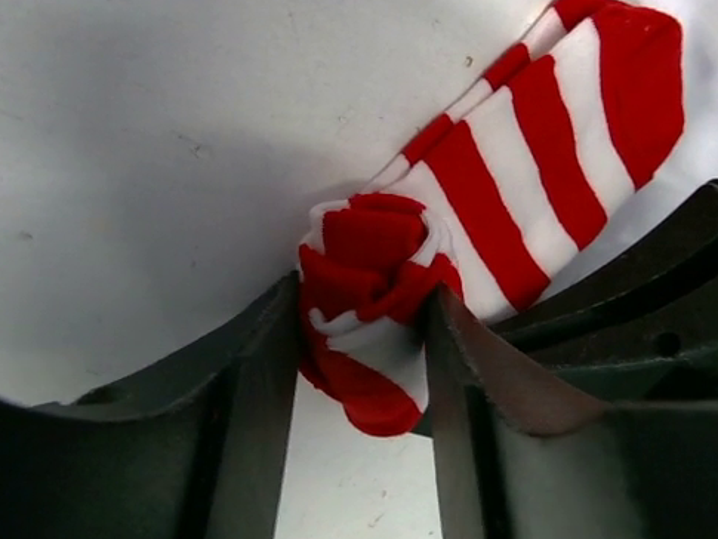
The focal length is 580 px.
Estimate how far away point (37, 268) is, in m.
0.112
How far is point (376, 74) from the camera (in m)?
0.140
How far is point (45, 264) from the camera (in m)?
0.113
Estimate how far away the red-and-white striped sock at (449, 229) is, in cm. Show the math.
Physical span ≈ 15.5 cm
Opposite edges: (305, 376), (662, 14)
Span in pixels = sqrt((662 - 305)^2 + (376 - 14)^2) = 508 px
Distance from the camera = focal length * physical span / span in pixels = 580 * 15.5 / 508 = 17.7 cm
